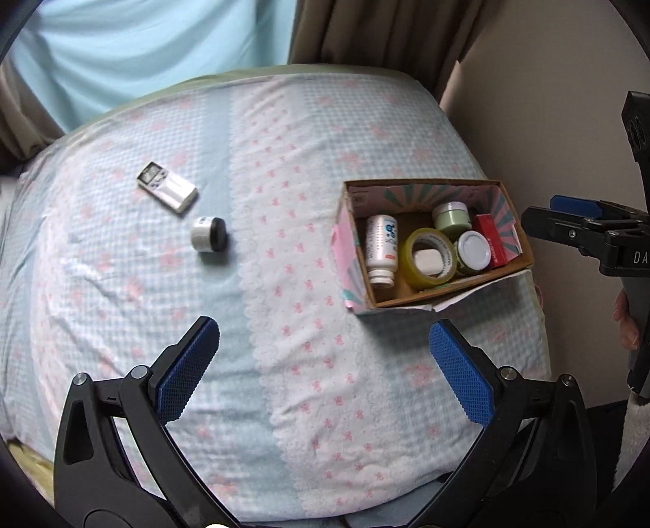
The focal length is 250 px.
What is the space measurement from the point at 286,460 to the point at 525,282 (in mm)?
560

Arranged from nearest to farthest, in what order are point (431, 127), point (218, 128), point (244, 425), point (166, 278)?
point (244, 425) → point (166, 278) → point (218, 128) → point (431, 127)

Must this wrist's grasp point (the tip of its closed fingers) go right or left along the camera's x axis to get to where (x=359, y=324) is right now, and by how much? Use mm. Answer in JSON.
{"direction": "right", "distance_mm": 52}

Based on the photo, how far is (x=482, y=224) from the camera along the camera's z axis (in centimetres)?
40.1

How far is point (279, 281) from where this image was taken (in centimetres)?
37.4

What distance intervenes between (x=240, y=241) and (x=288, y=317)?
0.144m

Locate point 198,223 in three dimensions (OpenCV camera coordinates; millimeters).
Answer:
(-190, -37, 343)

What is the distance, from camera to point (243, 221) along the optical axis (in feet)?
1.327

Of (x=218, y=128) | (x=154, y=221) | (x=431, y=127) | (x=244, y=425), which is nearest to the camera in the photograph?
(x=244, y=425)

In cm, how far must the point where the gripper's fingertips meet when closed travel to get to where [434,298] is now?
22.5

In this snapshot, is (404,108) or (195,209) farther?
(404,108)

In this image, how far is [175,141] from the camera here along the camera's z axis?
451mm

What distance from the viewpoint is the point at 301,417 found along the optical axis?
0.294m

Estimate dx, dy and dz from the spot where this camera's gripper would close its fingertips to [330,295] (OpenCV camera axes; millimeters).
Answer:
(9, 36, 244)

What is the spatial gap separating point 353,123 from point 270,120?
18.6 cm

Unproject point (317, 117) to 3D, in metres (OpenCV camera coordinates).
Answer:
(-0.016, -0.296, 0.512)

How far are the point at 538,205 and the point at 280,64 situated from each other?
3.268 feet

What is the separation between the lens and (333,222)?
16.50 inches

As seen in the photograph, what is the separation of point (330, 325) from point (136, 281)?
13.26 inches

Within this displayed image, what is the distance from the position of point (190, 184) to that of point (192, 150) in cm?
10.5

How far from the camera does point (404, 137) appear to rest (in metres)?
0.518

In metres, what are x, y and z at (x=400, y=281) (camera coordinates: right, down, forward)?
(0.122, 0.053, 0.388)

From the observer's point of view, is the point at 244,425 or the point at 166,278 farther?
the point at 166,278

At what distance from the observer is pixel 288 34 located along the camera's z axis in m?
0.636

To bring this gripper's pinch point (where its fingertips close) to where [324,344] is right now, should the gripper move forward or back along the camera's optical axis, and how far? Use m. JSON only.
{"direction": "forward", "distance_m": 0.215}

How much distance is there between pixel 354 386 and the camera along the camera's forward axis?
32.1 centimetres

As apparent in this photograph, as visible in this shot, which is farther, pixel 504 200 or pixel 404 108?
pixel 404 108
